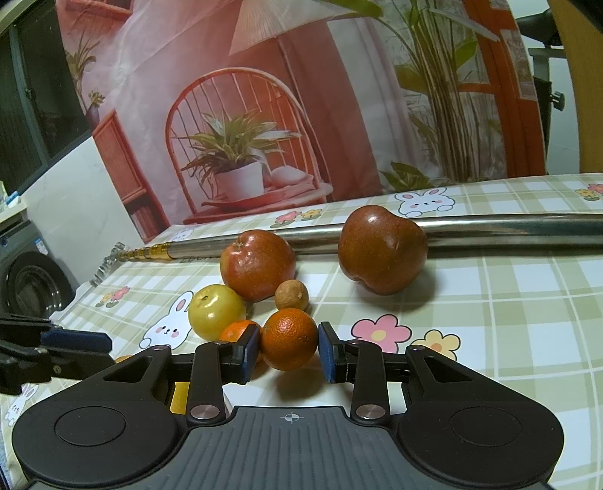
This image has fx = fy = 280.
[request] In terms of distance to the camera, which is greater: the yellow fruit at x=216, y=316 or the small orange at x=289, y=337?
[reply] The yellow fruit is further away.
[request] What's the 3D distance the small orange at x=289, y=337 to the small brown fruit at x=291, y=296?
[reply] 9.3 centimetres
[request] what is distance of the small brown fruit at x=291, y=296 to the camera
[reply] Somewhere near 22.2 centimetres.
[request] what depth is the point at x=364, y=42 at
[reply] Depth: 41.9 centimetres.
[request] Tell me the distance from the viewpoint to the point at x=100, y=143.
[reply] It's about 78.2 centimetres away.
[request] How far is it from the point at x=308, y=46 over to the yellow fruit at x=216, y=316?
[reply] Best guess: 55.7 centimetres.
